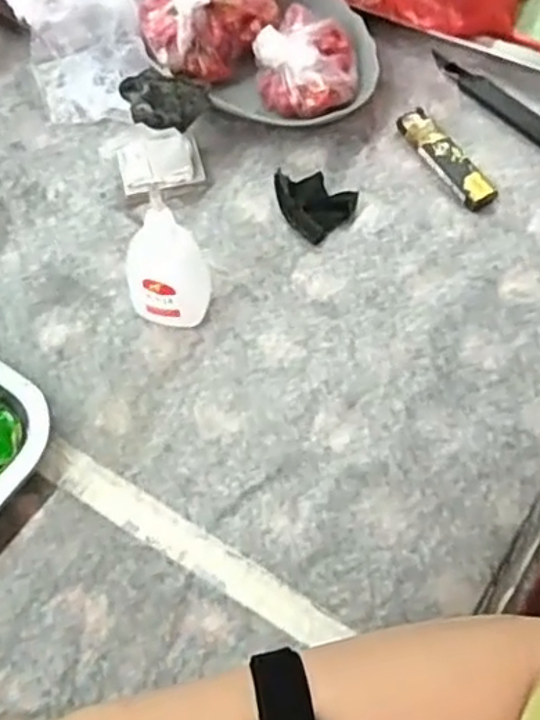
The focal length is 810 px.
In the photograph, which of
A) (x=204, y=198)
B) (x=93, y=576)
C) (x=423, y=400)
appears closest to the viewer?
(x=93, y=576)

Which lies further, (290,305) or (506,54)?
(506,54)

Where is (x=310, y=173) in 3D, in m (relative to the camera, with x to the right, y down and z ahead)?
(0.025, -0.113, 0.497)

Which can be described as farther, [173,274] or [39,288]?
[39,288]

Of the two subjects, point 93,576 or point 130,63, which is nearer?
point 93,576

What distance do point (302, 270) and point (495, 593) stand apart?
0.20 m

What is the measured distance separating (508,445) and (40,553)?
9.63 inches

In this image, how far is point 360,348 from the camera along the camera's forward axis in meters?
0.45

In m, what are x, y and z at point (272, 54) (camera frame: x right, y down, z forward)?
(0.001, -0.187, 0.501)

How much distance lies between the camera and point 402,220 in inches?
19.39

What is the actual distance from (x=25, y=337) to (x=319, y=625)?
0.728 feet

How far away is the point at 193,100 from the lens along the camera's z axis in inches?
18.44

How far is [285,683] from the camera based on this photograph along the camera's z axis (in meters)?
0.32

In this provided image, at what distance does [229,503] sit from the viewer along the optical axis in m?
0.41

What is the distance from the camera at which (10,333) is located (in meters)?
0.45

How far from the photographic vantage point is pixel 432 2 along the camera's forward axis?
521 millimetres

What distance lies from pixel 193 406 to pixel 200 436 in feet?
0.06

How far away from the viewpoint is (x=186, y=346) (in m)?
0.45

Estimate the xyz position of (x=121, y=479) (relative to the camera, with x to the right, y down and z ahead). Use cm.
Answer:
(-7.7, 6.2, 41.4)

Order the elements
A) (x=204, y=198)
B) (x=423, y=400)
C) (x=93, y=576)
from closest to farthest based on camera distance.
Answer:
(x=93, y=576) < (x=423, y=400) < (x=204, y=198)

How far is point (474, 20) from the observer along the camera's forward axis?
533 mm

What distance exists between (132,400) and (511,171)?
0.27 m

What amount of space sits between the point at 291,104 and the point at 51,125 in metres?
0.15
